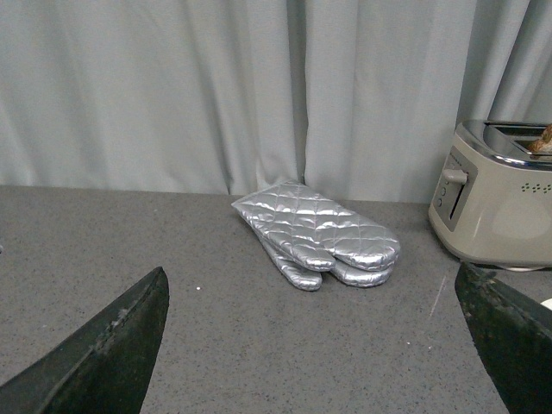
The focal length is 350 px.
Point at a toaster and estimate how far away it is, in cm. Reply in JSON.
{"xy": [499, 203], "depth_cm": 47.3}
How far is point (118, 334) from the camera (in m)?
0.072
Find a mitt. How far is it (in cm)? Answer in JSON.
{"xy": [314, 233], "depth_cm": 55.8}
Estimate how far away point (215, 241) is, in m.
0.586
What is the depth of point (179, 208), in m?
0.671
